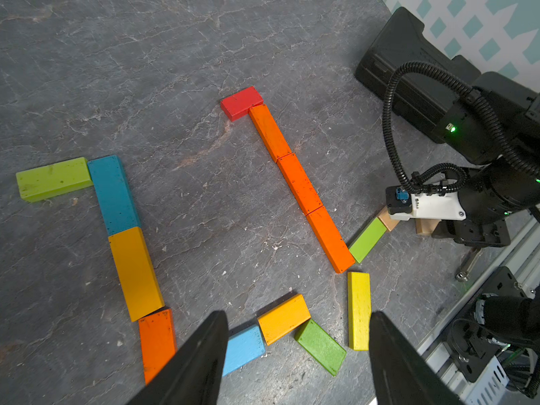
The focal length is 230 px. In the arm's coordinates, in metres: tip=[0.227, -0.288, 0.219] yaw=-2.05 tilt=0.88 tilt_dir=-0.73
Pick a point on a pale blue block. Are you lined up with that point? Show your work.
Pale blue block: at (245, 348)
Going straight down, the gripper lands at: (247, 303)
Offset right in the picture ≈ -0.001 m
Offset up in the picture ≈ -0.042 m
Picture right, in the arm's axes = (cos(yaw), sin(yaw)) = (cos(-2.05), sin(-2.05)) = (-0.461, -0.887)
Picture up, in the arm's axes = (-sin(yaw), cos(yaw)) = (0.887, -0.461)
Move = offset right · picture right + offset up · picture up = -0.001 · (-0.461, -0.887) + (-0.042) · (0.887, -0.461) = (-0.037, 0.020) m
Goal = tip + move = (0.227, -0.288) + (-0.037, 0.020) = (0.190, -0.268) m
Distance to move = √((-0.037)² + 0.020²) = 0.042 m
Lined up (within 0.02 m)? 0.042 ≥ 0.02, so no
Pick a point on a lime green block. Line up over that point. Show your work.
Lime green block: at (45, 182)
Going straight down, the gripper lands at: (247, 303)
Offset right in the picture ≈ -0.227 m
Offset up in the picture ≈ 0.116 m
Picture right, in the arm's axes = (cos(yaw), sin(yaw)) = (cos(-2.05), sin(-2.05)) = (-0.461, -0.887)
Picture up, in the arm's axes = (-sin(yaw), cos(yaw)) = (0.887, -0.461)
Move = offset right · picture right + offset up · picture up = -0.227 · (-0.461, -0.887) + 0.116 · (0.887, -0.461) = (0.208, 0.148) m
Goal = tip + move = (0.227, -0.288) + (0.208, 0.148) = (0.435, -0.140) m
Distance to move = √(0.208² + 0.148²) = 0.255 m
Lined up before the move (within 0.02 m)? 0.255 ≥ 0.02, so no
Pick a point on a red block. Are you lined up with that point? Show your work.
Red block: at (236, 104)
Going straight down, the gripper lands at: (247, 303)
Offset right in the picture ≈ -0.038 m
Offset up in the picture ≈ 0.262 m
Picture right, in the arm's axes = (cos(yaw), sin(yaw)) = (cos(-2.05), sin(-2.05)) = (-0.461, -0.887)
Picture up, in the arm's axes = (-sin(yaw), cos(yaw)) = (0.887, -0.461)
Move = offset right · picture right + offset up · picture up = -0.038 · (-0.461, -0.887) + 0.262 · (0.887, -0.461) = (0.250, -0.087) m
Goal = tip + move = (0.227, -0.288) + (0.250, -0.087) = (0.477, -0.375) m
Distance to move = √(0.250² + (-0.087)²) = 0.265 m
Lined up (within 0.02 m)? 0.265 ≥ 0.02, so no
